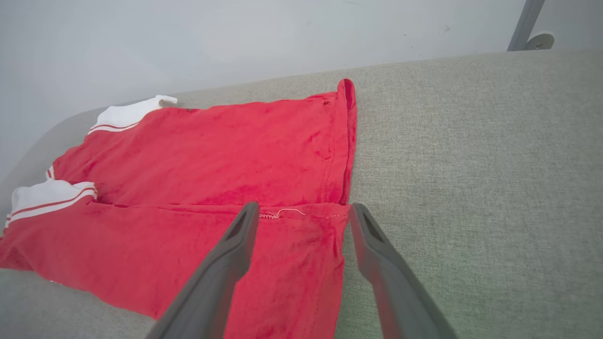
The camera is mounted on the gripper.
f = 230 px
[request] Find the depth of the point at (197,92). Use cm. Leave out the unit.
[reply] 38.3
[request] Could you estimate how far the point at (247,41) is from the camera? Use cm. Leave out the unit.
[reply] 45.5
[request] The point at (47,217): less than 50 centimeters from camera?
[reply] yes
